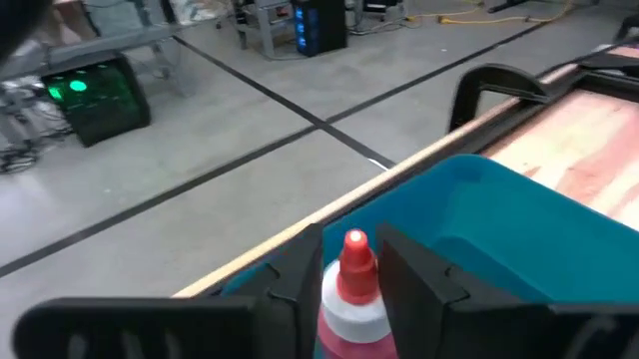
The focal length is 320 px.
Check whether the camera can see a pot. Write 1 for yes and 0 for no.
0
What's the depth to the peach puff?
I don't see a peach puff.
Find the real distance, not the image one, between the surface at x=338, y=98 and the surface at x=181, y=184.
About 1.2 m.
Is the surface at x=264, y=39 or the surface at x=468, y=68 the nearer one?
That's the surface at x=468, y=68.
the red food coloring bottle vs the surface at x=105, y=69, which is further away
The surface at x=105, y=69.
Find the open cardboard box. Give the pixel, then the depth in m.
I don't see an open cardboard box.
